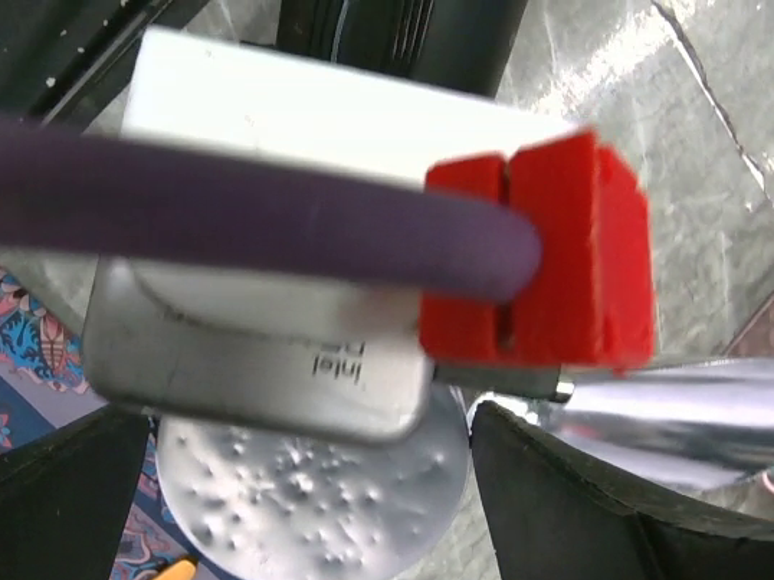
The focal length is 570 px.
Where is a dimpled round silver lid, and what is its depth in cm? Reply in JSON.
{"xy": [302, 517], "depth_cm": 15.3}
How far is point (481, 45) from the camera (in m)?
0.117
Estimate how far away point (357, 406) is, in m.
0.064
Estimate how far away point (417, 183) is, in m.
0.065
